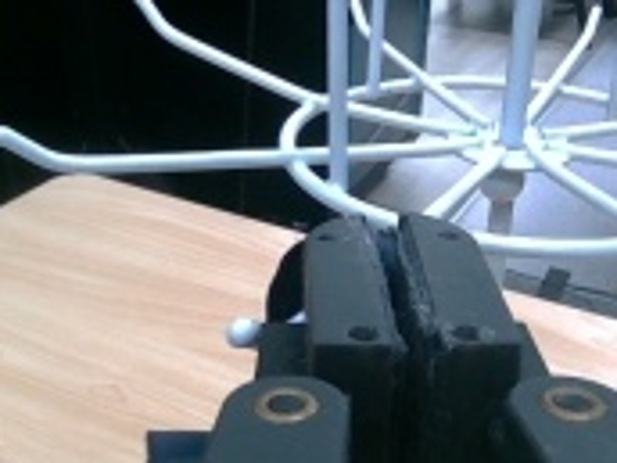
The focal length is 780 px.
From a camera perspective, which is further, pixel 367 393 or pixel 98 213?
pixel 98 213

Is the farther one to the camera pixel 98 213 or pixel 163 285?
pixel 98 213

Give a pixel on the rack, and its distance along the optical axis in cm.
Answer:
(514, 152), 17.2 cm

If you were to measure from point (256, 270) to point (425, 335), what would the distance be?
41.8cm

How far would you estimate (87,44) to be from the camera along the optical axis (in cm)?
139.1

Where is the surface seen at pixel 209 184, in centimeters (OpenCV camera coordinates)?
(-19.2, -9.0, 152.8)

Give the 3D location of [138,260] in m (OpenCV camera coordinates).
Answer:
(-0.110, 0.019, 0.508)

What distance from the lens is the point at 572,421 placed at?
68 mm

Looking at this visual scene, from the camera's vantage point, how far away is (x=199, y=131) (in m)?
1.488

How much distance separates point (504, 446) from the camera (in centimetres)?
7.4

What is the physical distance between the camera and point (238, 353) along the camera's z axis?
1.394 ft

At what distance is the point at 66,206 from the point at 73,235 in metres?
0.046

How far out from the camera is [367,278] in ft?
0.299

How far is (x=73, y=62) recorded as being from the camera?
141.9cm

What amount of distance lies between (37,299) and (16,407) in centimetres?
9.5

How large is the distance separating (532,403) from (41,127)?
4.762 ft

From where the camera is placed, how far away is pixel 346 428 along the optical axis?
0.223 ft

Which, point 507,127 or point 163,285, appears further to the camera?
point 163,285
